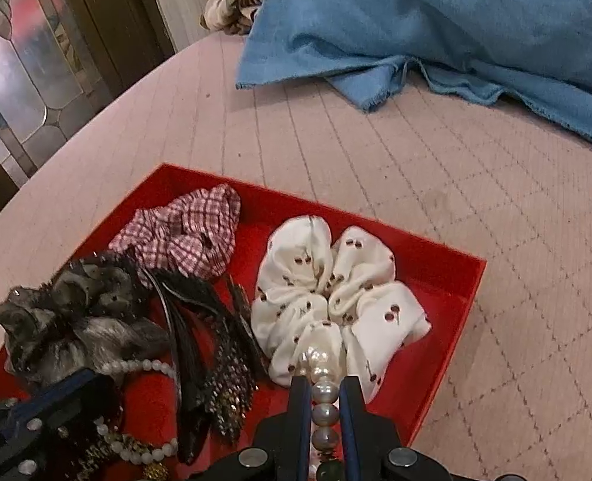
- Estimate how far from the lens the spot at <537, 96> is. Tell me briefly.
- Along the camera's viewing axis, the spot at <537, 96> is 29.4 centimetres out.
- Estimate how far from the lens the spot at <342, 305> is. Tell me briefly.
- Along the camera's viewing axis, the spot at <342, 305> is 16.5 centimetres out.
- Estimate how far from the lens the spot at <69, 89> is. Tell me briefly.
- Along the camera's viewing axis, the spot at <69, 89> is 74.3 centimetres out.
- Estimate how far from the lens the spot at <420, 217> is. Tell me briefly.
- Along the camera's viewing axis, the spot at <420, 217> is 22.9 centimetres out.
